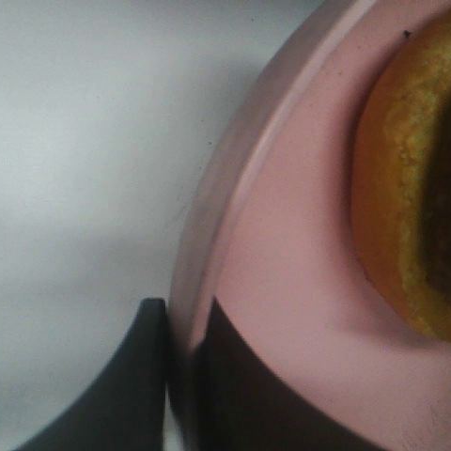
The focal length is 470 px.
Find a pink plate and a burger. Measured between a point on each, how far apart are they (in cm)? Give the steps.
Pink plate: pixel (290, 235), depth ≈ 12.6 cm
Burger: pixel (412, 187), depth ≈ 11.8 cm
Offset across the image ≈ 3.1 cm
Depth offset = 12.6 - 11.8 = 0.8 cm
Straight-line distance = sqrt(offset across the image^2 + depth offset^2) = sqrt(3.1^2 + 0.8^2) = 3.2 cm
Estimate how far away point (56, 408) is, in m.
0.22
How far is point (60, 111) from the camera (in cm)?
19.3
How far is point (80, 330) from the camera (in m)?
0.22
